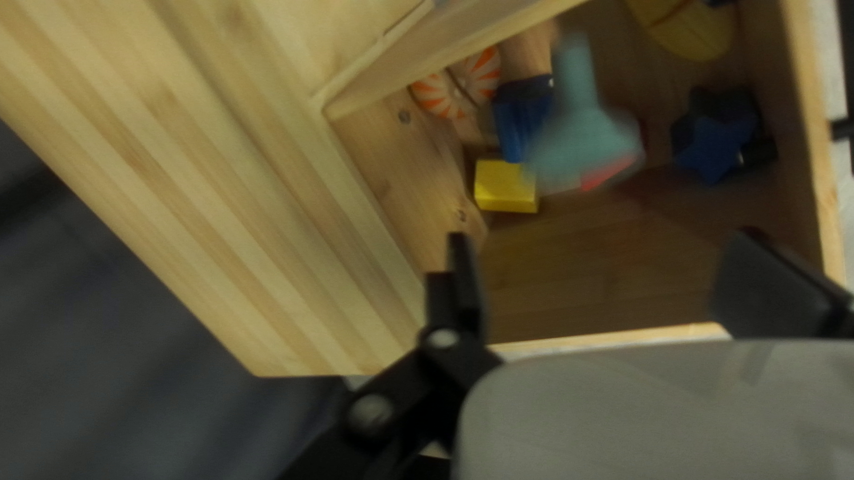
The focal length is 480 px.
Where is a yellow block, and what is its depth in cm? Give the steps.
Position in the image: (505, 187)
Opposite edges: (472, 181), (536, 185)
Size in pixels = sqrt((536 - 472)^2 + (185 - 181)^2) = 64 px
Actual size: about 4.1 cm
Distance from the camera = focal length * actual size / size in pixels = 480 * 4.1 / 64 = 30.7 cm
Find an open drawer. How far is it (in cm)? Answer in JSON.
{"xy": [812, 142], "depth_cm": 14.7}
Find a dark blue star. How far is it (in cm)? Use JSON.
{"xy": [716, 142], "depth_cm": 25.3}
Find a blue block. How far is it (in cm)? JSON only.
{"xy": [518, 116], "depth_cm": 28.0}
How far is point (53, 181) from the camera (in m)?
0.46
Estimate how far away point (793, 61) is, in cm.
13.7
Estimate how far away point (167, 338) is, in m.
0.55
